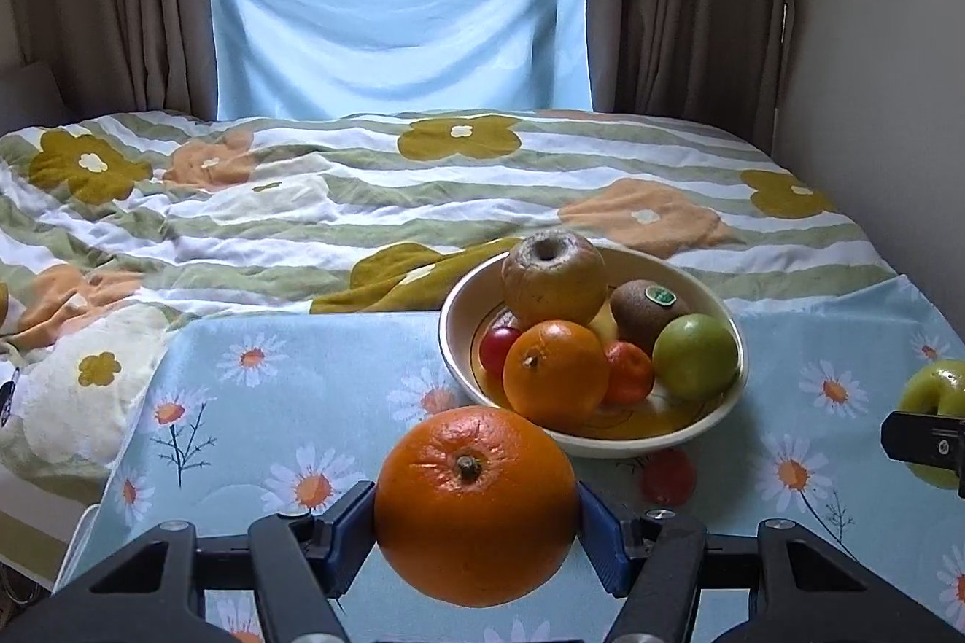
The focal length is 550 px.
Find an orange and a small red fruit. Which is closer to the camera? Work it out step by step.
Orange: pixel (476, 506), depth ~ 12.3 cm
Small red fruit: pixel (496, 341), depth ~ 33.7 cm
Depths: 12.3 < 33.7
Closer to the camera: orange
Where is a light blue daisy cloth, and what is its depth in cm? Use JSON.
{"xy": [261, 414], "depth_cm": 33.7}
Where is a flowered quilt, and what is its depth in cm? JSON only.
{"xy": [95, 236], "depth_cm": 86.4}
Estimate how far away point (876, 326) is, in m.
0.395
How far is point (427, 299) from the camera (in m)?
0.698
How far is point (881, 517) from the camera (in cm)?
26.4
